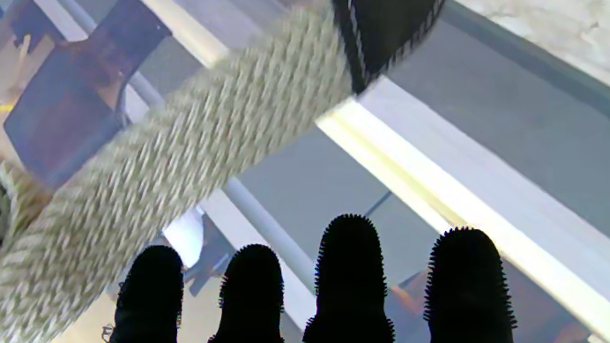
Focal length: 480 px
- How far is the point at [91, 105] from where the picture was taken in cm? Leave out the unit.
= 55.0
- For my depth test, please say which of the point at [557, 41] and the point at [7, 116] is the farther object.
= point at [7, 116]
- Depth estimate for the point at [103, 110], please. Use cm. Leave out the unit.
= 54.1
- what is distance of the point at [489, 108] to the camera
Use cm. Leave out the unit.
= 40.1
- Where along the depth axis is the point at [511, 114], counting from the camera in cm? Leave out the unit.
= 39.5
- Is the point at [542, 97] out past 30 centimeters from the camera?
= yes
- How distant is the point at [7, 116] from the point at [103, 110] in cm? Leave out the unit.
= 17.9
